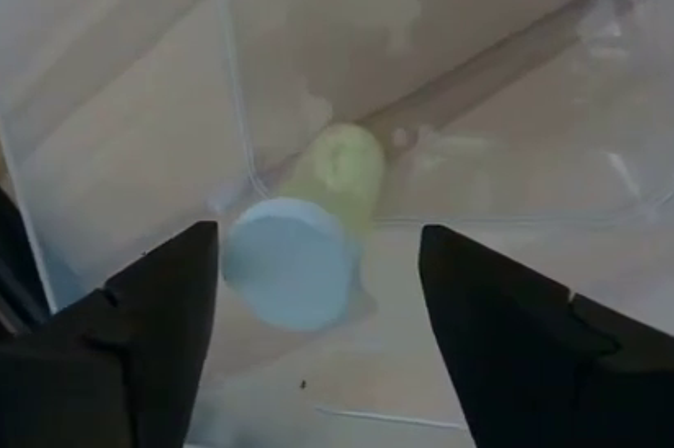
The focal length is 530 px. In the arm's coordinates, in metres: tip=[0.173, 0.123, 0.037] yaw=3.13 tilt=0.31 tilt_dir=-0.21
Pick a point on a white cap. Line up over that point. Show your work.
White cap: at (285, 264)
Spot straight below the gripper: (329, 254)
Offset right in the picture ≈ -0.007 m
Offset up in the picture ≈ 0.000 m
Picture right, in the arm's axes = (cos(yaw), sin(yaw)) = (cos(3.13), sin(3.13)) = (-1.000, 0.012)
Picture up, in the arm's axes = (-sin(yaw), cos(yaw)) = (-0.012, -1.000)
Move = offset right * picture right + offset up * picture up = -0.007 * (-1.000, 0.012) + 0.000 * (-0.012, -1.000) = (0.007, 0.000) m
New position = tip + move = (0.173, 0.123) + (0.007, 0.000) = (0.180, 0.123) m
Distance to move = sqrt(0.007^2 + 0.000^2) = 0.007 m
Lined up to begin with (within 0.02 m)? 0.007 < 0.02, so yes
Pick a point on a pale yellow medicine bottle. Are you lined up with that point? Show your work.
Pale yellow medicine bottle: at (337, 174)
Spot straight below the gripper: (329, 254)
Offset right in the picture ≈ -0.003 m
Offset up in the picture ≈ 0.009 m
Picture right, in the arm's axes = (cos(yaw), sin(yaw)) = (cos(3.13), sin(3.13)) = (-1.000, 0.012)
Picture up, in the arm's axes = (-sin(yaw), cos(yaw)) = (-0.012, -1.000)
Move = offset right * picture right + offset up * picture up = -0.003 * (-1.000, 0.012) + 0.009 * (-0.012, -1.000) = (0.003, -0.009) m
New position = tip + move = (0.173, 0.123) + (0.003, -0.009) = (0.176, 0.114) m
Distance to move = sqrt(0.003^2 + (-0.009)^2) = 0.009 m
Lined up (within 0.02 m)? 0.009 < 0.02, so yes
